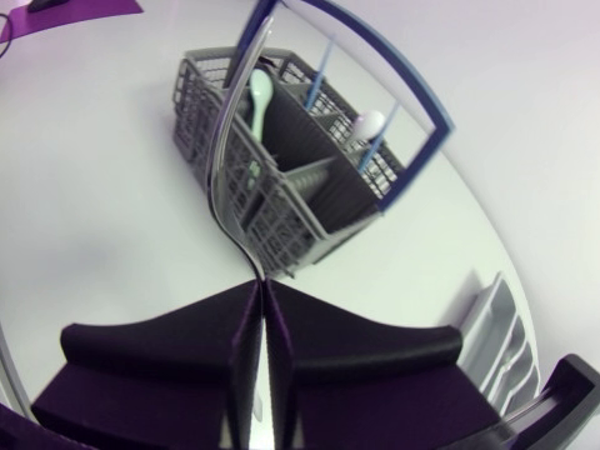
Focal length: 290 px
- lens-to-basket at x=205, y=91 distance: 22.6 cm
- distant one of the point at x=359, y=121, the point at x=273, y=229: The point at x=359, y=121
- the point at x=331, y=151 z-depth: 25.0 cm
